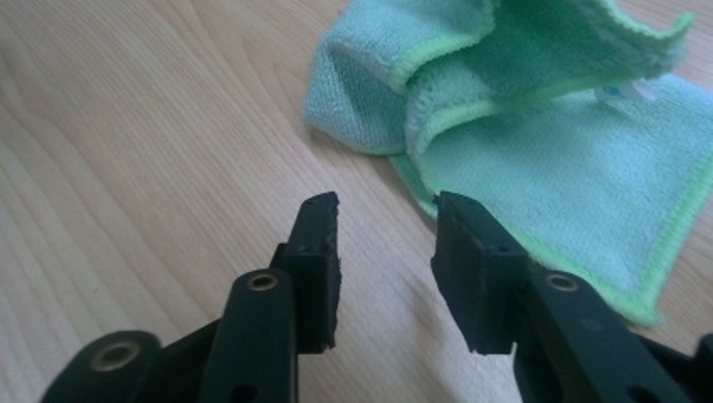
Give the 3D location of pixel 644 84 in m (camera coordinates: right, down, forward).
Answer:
(0.116, -0.047, 0.145)

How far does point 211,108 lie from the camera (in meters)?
0.186

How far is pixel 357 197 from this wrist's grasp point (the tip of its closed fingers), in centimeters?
4.5

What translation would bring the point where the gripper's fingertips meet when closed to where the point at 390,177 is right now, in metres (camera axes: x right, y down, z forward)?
(0.007, -0.019, 0.047)

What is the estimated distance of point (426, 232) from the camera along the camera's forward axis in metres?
0.146

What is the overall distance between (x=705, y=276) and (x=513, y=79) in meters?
0.100

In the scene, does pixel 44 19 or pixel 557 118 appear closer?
pixel 557 118

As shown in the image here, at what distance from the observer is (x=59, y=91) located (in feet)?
0.656

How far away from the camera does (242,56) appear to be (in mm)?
204

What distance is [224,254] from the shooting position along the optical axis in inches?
5.77

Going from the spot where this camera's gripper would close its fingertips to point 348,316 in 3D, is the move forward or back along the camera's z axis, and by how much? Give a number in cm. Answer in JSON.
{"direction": "forward", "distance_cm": 2.0}

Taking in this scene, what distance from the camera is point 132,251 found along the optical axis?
15.0 cm

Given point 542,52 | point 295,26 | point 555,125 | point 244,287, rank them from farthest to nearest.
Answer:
1. point 295,26
2. point 555,125
3. point 542,52
4. point 244,287

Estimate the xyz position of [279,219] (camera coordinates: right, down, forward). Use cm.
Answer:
(-3.1, 0.7, 15.3)

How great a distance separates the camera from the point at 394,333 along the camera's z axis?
12.8 centimetres

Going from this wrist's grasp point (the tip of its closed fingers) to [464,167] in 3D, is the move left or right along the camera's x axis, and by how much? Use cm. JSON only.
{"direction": "right", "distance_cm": 3.5}

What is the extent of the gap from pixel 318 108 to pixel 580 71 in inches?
3.80

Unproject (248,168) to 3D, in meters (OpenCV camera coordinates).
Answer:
(-0.049, -0.015, 0.166)

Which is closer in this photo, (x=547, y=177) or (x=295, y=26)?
(x=547, y=177)

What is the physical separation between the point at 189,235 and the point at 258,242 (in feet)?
0.098

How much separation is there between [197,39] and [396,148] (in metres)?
0.145

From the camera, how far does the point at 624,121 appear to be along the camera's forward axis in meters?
0.151

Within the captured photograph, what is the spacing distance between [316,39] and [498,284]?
0.179 metres

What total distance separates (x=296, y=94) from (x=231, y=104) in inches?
1.34

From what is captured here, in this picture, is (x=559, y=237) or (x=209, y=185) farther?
(x=209, y=185)

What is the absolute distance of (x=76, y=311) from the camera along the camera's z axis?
0.457ft

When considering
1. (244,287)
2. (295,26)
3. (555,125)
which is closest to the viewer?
(244,287)
